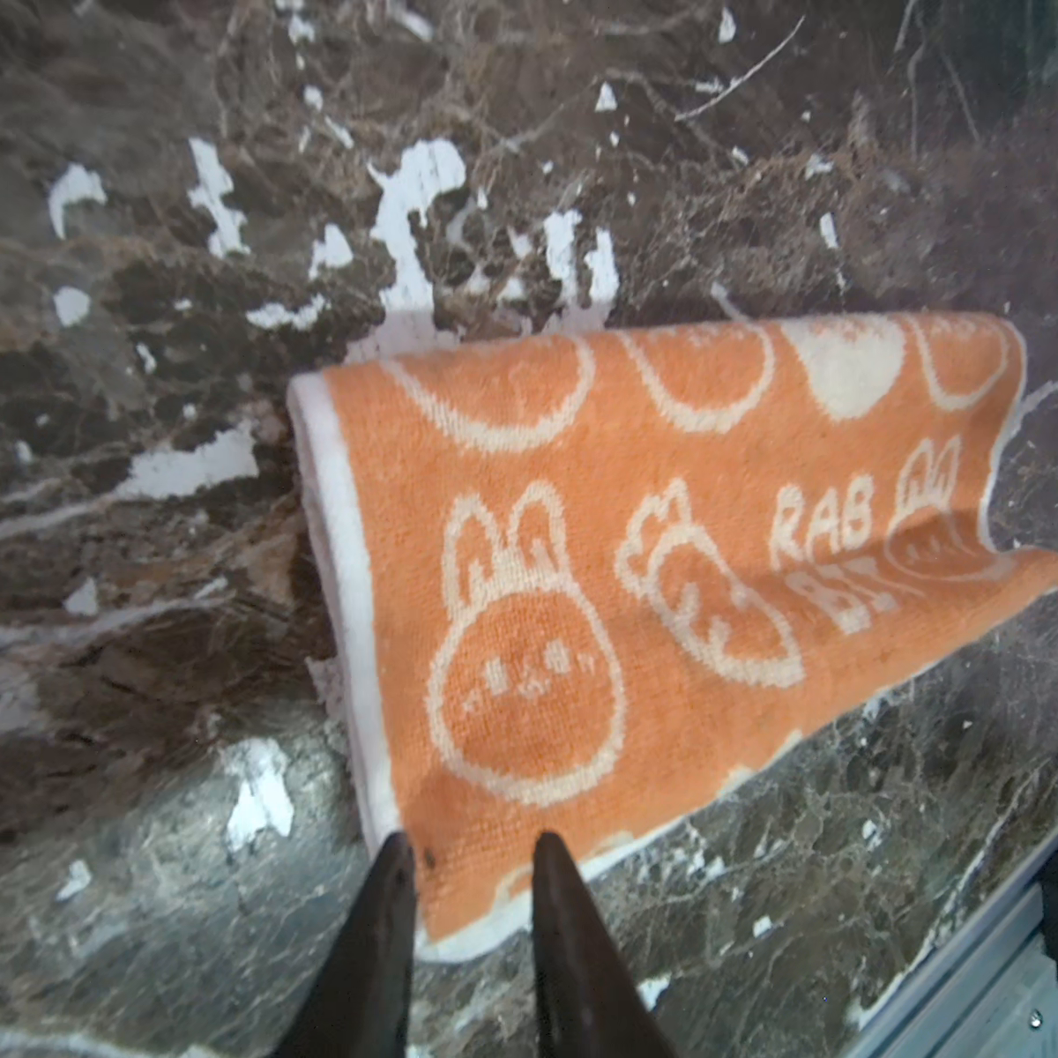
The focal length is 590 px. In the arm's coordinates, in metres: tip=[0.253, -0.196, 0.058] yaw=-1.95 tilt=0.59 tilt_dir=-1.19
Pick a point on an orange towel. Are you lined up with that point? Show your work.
Orange towel: pixel (647, 541)
Where the gripper would land: (394, 780)
Error right in the image ≈ 0.070 m
Error up in the image ≈ 0.043 m
Image right, in the arm's axes = (cos(yaw), sin(yaw)) = (cos(-1.95), sin(-1.95)) = (-0.370, -0.929)
Image up, in the arm's axes = (-sin(yaw), cos(yaw)) = (0.929, -0.370)
Move = error right × image right + error up × image up = 0.070 × (-0.370, -0.929) + 0.043 × (0.929, -0.370) = (0.014, -0.081) m
Target = tip + move = (0.253, -0.196) + (0.014, -0.081) = (0.267, -0.277) m
Distance to move = √(0.014² + (-0.081)²) = 0.082 m
Lined up (within 0.02 m)? 0.082 ≥ 0.02, so no
